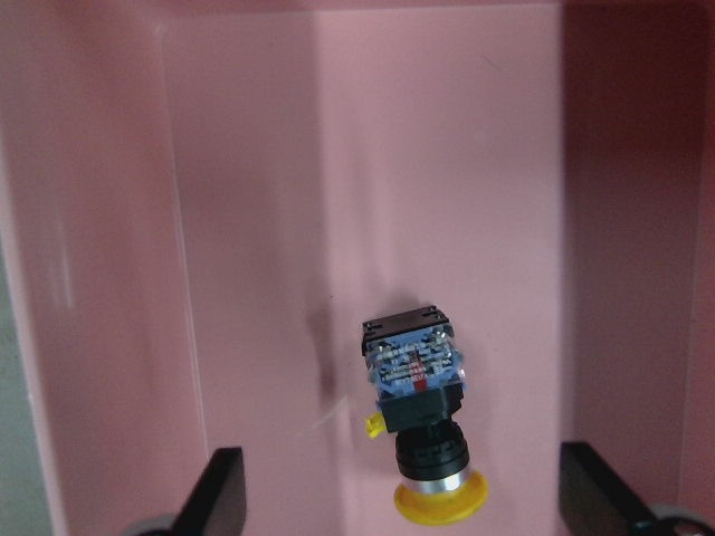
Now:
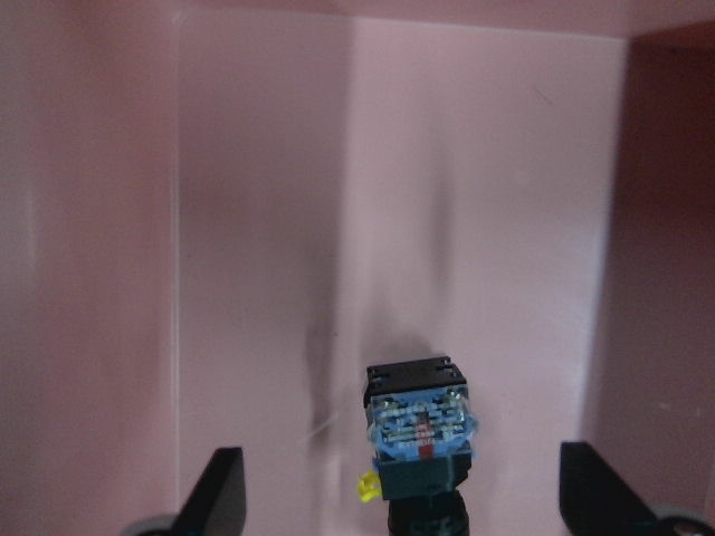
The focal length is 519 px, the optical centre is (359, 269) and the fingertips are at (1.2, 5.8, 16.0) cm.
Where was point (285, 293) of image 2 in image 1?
[283, 269]
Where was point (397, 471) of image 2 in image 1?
[397, 406]
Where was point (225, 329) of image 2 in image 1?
[233, 309]
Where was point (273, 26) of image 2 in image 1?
[242, 28]
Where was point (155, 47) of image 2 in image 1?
[143, 59]
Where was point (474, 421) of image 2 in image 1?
[459, 354]
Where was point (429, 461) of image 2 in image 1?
[424, 394]
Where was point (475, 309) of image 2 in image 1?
[453, 261]
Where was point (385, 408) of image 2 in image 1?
[380, 351]
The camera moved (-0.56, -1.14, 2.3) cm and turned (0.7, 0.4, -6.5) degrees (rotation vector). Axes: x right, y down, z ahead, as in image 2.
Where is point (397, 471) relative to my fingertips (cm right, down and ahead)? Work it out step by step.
In image 1: (397, 406)
Lens distortion: small
With the camera's turn undone = (397, 406) rotated by (-0.7, -0.4, 6.5) degrees = (377, 416)
Disparity in y = 416 - 471 = -55 px
Pixels from centre = 416 - 269 = 147 px
Depth = (focal length * move down - pixels from centre * move ahead) / disparity = (519 * (-1.14) - 147 * 2.3) / (-55) = (-591.66 - 338.1) / (-55) = -929.76 / (-55) = 16.9 cm
Right of the camera = (x - centre x) * depth / focal length = (397 - 359) * 16.9 / 519 = 1.2 cm
Down from the camera = (y - centre y) * depth / focal length = (471 - 269) * 16.9 / 519 = 6.6 cm
Offset = (right, down, depth) - fingertips = (1.2, 6.6, 16.9) - (1.2, 5.8, 16.0) = (0.0, 0.8, 0.9) cm
Between the fingers? maybe
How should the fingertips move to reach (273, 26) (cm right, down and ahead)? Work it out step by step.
In image 1: (242, 28)
Lens distortion: small
With the camera's turn undone = (242, 28) rotated by (-0.7, -0.4, 6.5) degrees = (266, 24)
Disparity in x = 266 - 273 = -7 px, too small to triangulate
Depth ~ 17.4 cm
Right of the camera = (x - centre x) * depth / focal length = (273 - 359) * 17.4 / 519 = -2.9 cm
Down from the camera = (y - centre y) * depth / focal length = (26 - 269) * 17.4 / 519 = -8.1 cm
Offset = (right, down, depth) - fingertips = (-2.9, -8.1, 17.4) - (1.2, 5.8, 16.0) = (-4.1, -13.9, 1.4) cm
Between the fingers? no
